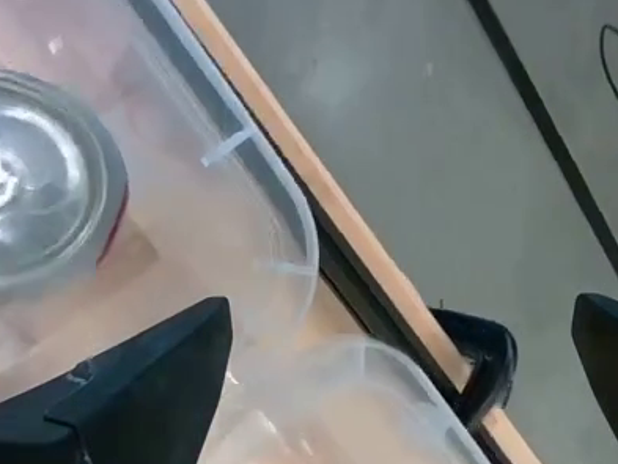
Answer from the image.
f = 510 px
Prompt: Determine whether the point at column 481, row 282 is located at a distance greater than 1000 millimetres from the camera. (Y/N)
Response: Y.

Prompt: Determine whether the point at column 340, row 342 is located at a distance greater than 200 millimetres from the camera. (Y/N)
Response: Y.

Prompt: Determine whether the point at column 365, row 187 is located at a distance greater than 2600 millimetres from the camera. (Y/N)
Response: N.

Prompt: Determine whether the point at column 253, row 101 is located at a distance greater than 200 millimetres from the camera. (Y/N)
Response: Y.

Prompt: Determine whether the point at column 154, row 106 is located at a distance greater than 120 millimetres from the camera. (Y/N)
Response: Y.

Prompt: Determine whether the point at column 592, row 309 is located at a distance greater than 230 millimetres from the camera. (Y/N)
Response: N.

